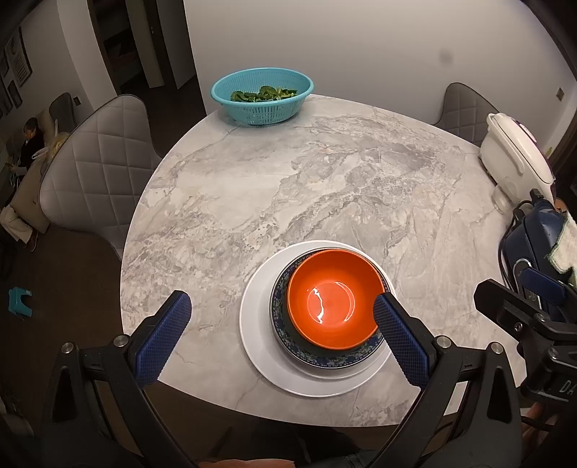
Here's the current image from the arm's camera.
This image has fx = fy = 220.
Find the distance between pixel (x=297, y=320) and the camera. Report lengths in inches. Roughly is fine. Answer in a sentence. I'd say 8 inches.
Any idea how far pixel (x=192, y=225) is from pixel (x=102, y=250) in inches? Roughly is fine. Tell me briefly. Somewhere around 54 inches.
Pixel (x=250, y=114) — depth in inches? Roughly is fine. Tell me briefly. Looks like 17 inches.
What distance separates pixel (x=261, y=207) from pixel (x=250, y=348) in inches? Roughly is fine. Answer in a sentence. They're about 9 inches apart.
